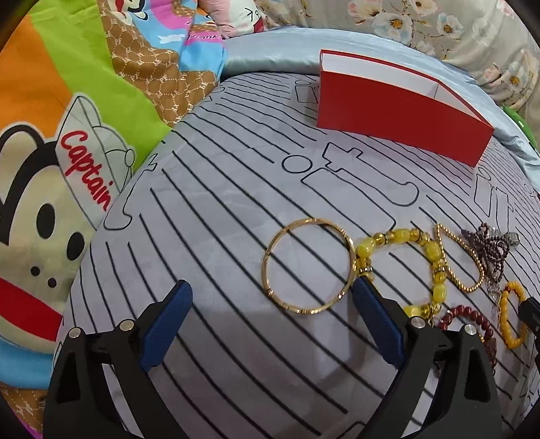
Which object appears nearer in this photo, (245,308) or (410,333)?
(410,333)

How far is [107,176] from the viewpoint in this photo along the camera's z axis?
0.159 metres

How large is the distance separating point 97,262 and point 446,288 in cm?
25.7

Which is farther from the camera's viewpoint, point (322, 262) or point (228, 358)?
point (322, 262)

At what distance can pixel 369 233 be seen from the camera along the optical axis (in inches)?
5.22

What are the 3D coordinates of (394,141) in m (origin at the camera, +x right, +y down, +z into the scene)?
(0.137, -0.086, 0.196)

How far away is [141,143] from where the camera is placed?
0.641 feet

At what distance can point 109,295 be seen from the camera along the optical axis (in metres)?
0.109

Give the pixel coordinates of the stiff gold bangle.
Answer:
(308, 266)

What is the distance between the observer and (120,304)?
106 millimetres

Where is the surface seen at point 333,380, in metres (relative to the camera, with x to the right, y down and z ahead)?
(0.032, 0.083, 0.083)

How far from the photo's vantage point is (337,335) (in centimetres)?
9.8

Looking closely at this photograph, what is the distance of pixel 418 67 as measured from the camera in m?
0.429

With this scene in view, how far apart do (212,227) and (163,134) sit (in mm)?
185

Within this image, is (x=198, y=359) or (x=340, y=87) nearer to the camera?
(x=198, y=359)

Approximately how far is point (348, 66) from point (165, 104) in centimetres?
31.7

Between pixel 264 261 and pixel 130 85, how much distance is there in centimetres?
28.3

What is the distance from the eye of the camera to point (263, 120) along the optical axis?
22.1 cm
